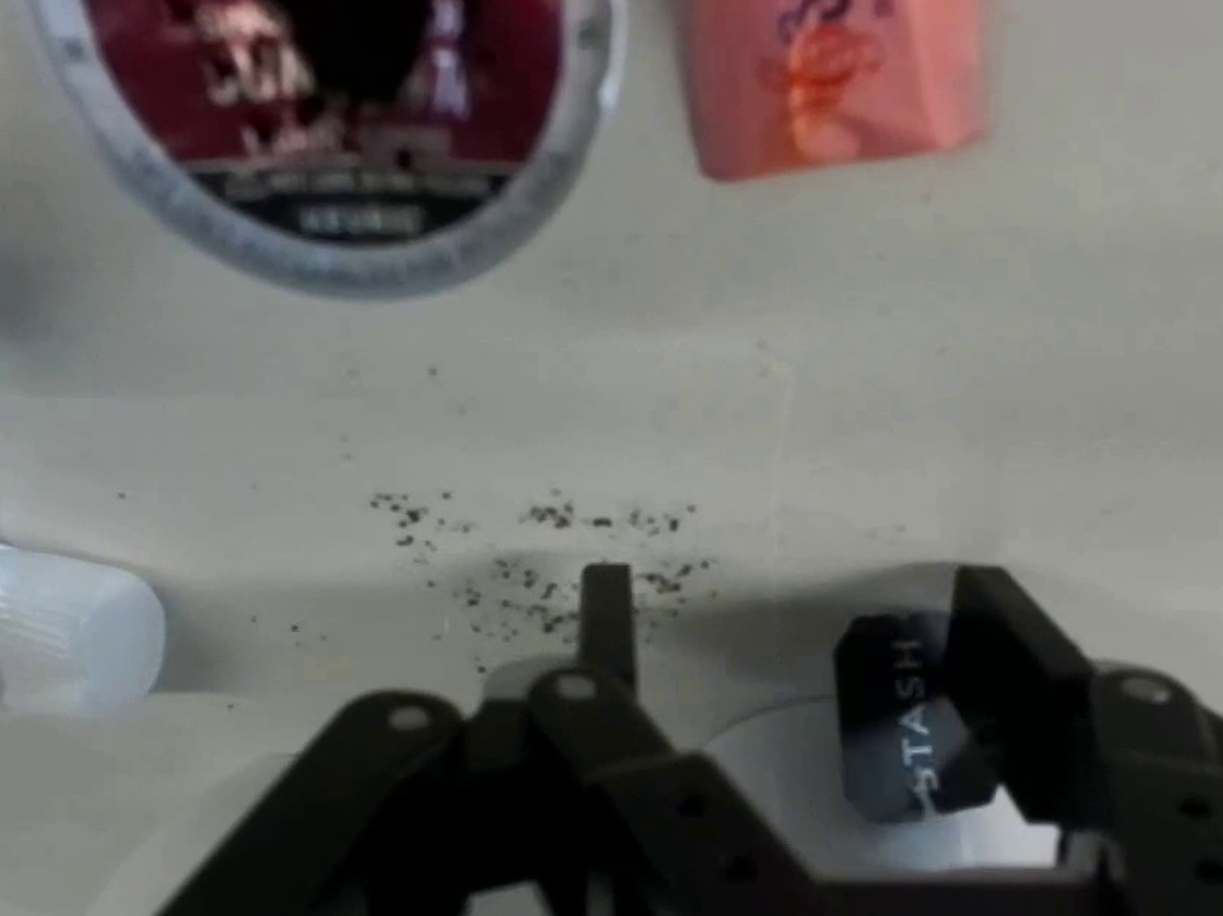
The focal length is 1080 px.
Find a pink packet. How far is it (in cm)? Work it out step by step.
Pixel: (836, 82)
Endpoints: (691, 91), (980, 75)
Apparent size = √((980 - 691)² + (91 - 75)²) = 289 px
Real size ≈ 3.2 cm
Distance = focal length · real size / apparent size = 1080 · 3.2 / 289 = 12.0 cm
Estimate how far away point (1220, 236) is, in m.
0.131
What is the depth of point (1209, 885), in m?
0.085
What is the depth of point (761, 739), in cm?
19.4
